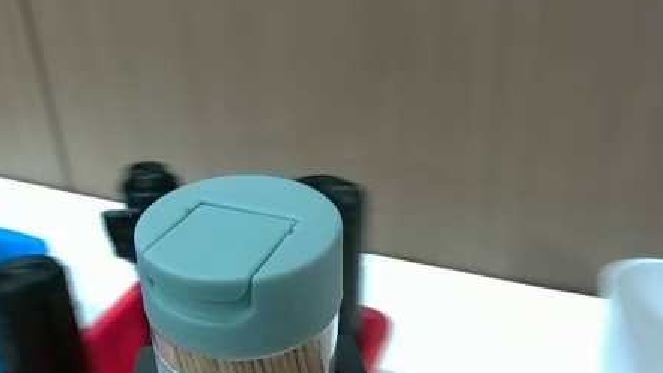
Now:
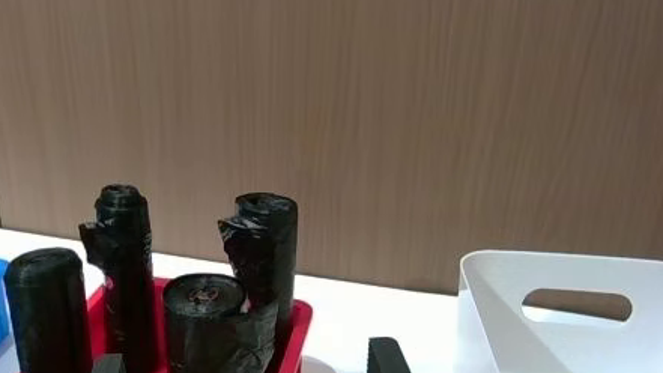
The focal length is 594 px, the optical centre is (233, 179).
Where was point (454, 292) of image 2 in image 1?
[594, 291]
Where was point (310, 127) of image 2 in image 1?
[405, 79]
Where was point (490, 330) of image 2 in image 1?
[647, 364]
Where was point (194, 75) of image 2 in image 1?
[262, 19]
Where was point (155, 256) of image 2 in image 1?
hidden
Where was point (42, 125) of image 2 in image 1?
[102, 82]
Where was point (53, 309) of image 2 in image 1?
[33, 333]
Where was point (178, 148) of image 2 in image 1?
[247, 106]
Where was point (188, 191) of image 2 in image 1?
[261, 157]
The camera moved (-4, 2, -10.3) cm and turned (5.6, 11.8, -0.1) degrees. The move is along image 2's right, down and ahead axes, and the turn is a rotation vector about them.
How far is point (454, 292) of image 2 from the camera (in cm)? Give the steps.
Match in image 1: (594, 291)
Lens distortion: small
Corrected for the turn = (594, 291) rotated by (-5.6, -11.8, 0.1) degrees = (449, 339)
Disparity in y = 339 - 292 = 47 px
Pixels from centre = 339 - 179 = 160 px
Depth = (focal length * move down - pixels from centre * move ahead) / disparity = (594 * 2 - 160 * (-10.3)) / 47 = (1188 - (-1648)) / 47 = 2836 / 47 = 60.3 cm
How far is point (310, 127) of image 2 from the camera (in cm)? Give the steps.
Match in image 1: (405, 79)
Lens distortion: small
Corrected for the turn = (405, 79) rotated by (-5.6, -11.8, 0.1) degrees = (277, 141)
Disparity in x = 277 - 310 = -33 px
Pixels from centre = 277 - 233 = 44 px
Depth = (focal length * move right - pixels from centre * move ahead) / disparity = (594 * (-4) - 44 * (-10.3)) / (-33) = (-2376 - (-453.2)) / (-33) = -1922.8 / (-33) = 58.3 cm
